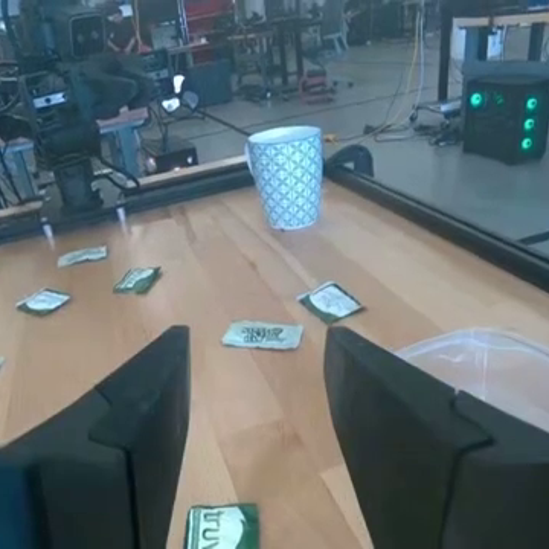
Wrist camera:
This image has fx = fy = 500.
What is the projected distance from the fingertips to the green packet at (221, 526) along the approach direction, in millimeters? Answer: 83
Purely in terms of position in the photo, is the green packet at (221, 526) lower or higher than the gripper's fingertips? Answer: lower
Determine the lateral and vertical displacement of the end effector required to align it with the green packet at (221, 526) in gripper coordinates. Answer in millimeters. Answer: left 6 and down 139
